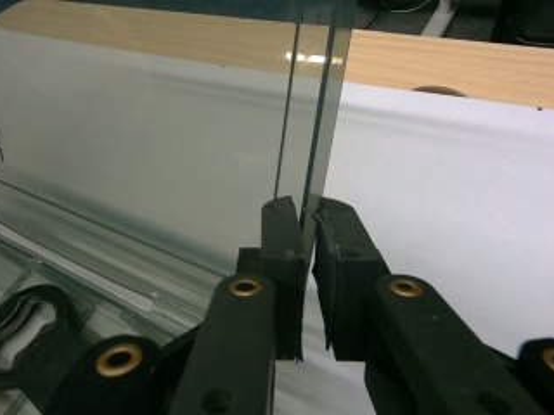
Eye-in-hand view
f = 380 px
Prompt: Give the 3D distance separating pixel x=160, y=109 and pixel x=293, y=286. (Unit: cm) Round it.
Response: 9 centimeters.

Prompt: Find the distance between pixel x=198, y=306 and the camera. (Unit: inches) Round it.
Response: 5 inches.

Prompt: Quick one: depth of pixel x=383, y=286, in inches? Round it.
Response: 3 inches.

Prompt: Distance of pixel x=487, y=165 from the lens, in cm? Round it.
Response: 18 centimeters.

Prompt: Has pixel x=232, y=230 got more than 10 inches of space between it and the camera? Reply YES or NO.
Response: NO.

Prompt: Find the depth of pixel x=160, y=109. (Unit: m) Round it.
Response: 0.14 meters.

